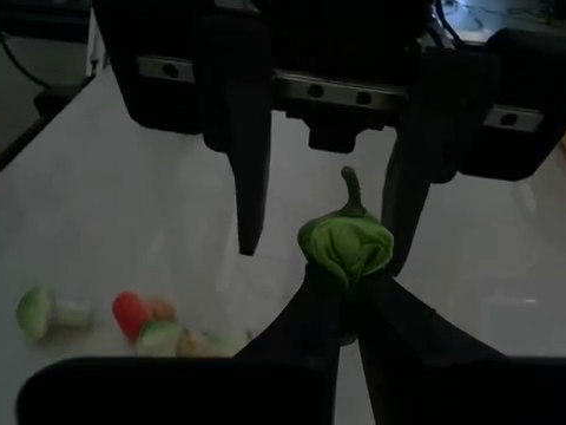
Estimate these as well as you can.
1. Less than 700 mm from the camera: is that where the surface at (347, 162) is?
yes
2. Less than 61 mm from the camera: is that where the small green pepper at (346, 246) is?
no
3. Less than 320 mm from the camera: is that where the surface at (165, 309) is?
yes
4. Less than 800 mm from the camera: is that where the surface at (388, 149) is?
yes
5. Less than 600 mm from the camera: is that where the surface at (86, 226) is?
yes
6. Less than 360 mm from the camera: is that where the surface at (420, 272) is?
yes
